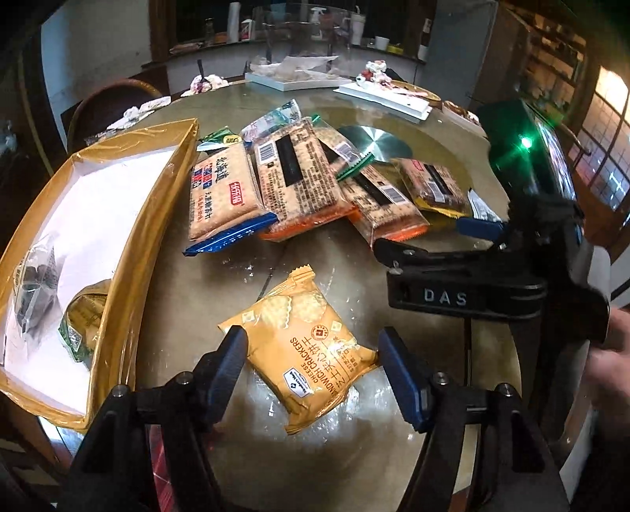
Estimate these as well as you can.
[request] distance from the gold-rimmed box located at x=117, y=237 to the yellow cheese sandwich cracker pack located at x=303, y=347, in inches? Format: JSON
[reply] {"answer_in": 7.5}
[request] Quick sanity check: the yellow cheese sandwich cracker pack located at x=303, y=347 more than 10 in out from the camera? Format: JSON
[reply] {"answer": false}
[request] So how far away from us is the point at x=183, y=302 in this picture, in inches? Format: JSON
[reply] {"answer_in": 7.0}
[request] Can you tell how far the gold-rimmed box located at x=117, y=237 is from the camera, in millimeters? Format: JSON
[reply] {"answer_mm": 164}
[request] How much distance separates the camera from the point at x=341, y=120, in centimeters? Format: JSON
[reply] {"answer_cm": 35.9}
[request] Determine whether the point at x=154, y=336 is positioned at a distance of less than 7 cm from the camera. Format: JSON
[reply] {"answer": false}
